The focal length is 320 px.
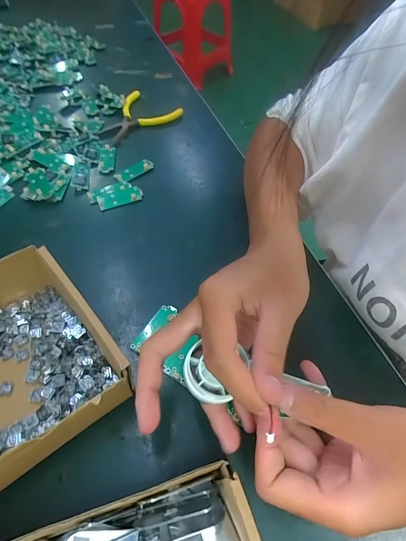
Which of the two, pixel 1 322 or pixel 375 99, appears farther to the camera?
pixel 1 322

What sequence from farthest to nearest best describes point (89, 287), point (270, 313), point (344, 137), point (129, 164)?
point (129, 164), point (89, 287), point (344, 137), point (270, 313)

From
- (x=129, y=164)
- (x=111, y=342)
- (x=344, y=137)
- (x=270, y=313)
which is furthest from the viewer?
(x=129, y=164)

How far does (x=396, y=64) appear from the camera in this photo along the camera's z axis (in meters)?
0.217

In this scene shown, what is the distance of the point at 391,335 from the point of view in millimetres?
266

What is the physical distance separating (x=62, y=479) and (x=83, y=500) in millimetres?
21

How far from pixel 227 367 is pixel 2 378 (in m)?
0.193

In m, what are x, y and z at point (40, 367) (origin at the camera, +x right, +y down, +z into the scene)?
(-0.129, 0.077, 0.257)

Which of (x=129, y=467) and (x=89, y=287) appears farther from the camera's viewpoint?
(x=89, y=287)

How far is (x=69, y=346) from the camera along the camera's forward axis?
265mm

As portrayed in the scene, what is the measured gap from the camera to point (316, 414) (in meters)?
0.176

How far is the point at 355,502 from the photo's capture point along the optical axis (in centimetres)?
15.5

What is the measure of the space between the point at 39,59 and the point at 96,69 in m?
0.092

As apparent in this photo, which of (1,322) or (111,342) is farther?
(1,322)

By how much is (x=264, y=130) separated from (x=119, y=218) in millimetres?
191

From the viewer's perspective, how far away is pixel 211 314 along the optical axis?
0.181 meters

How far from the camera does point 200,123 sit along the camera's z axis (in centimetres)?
49.0

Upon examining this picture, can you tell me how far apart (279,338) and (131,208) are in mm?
253

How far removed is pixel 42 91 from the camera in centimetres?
49.7

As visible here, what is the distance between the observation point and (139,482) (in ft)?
0.735

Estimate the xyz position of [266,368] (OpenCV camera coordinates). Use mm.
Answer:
(34, 53, 174)

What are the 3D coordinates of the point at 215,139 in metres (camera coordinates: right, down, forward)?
(0.019, -0.191, 0.470)

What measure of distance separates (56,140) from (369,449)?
0.458 metres
